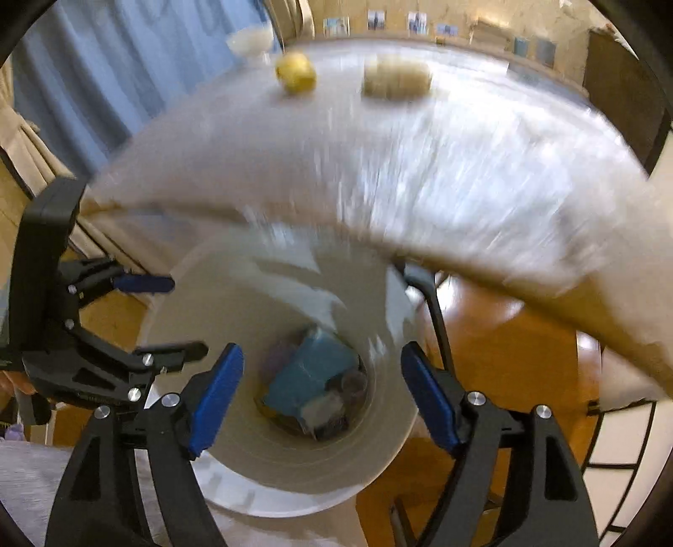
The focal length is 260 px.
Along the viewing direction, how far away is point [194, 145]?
About 173 mm.
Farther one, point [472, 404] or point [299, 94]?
Point [299, 94].
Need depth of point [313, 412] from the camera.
About 314 mm.
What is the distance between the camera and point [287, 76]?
About 180 mm.
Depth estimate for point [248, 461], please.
About 223 mm.
